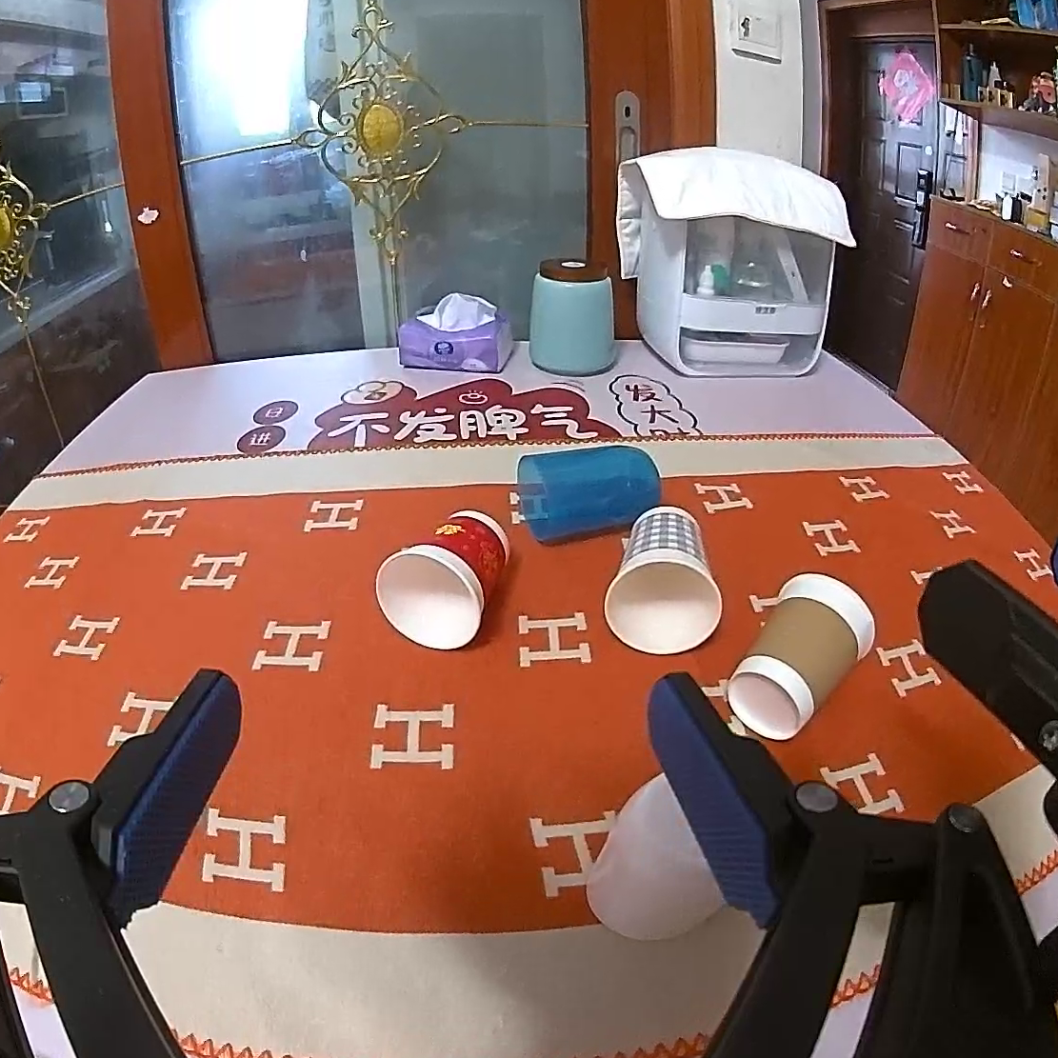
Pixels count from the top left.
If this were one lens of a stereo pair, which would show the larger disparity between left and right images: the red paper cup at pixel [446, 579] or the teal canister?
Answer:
the red paper cup
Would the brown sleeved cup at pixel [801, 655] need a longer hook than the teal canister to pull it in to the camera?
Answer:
no
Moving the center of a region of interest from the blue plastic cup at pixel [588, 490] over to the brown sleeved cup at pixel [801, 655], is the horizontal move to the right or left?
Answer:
right
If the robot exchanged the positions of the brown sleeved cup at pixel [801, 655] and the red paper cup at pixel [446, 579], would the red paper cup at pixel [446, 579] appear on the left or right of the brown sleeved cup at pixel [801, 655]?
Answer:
right
